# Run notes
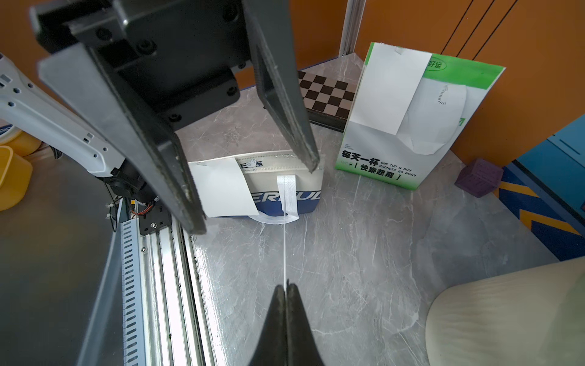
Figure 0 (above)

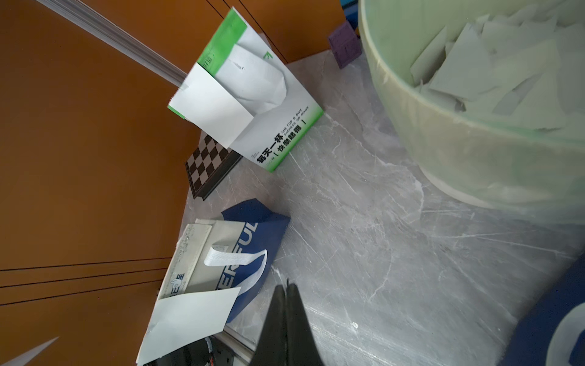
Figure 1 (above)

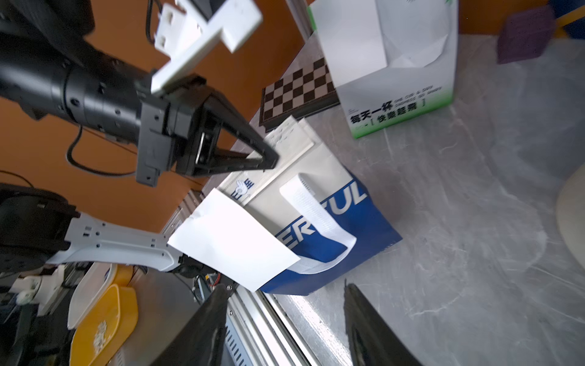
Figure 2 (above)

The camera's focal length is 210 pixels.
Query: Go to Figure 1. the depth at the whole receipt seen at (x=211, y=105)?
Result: The range from the camera to the whole receipt seen at (x=211, y=105) is 38.4 cm.
